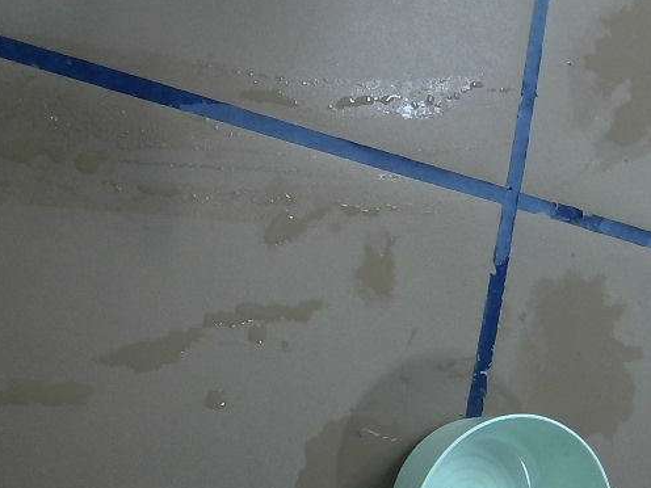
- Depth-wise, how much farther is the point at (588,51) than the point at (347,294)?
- Around 5.9 centimeters
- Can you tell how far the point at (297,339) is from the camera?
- Around 31.3 centimeters
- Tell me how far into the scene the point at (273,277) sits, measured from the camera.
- Around 31.0 centimeters
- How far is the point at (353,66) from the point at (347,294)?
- Around 12.3 centimeters
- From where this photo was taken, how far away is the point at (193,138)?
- Around 30.1 centimeters
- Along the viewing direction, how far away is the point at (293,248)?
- Around 31.5 centimeters
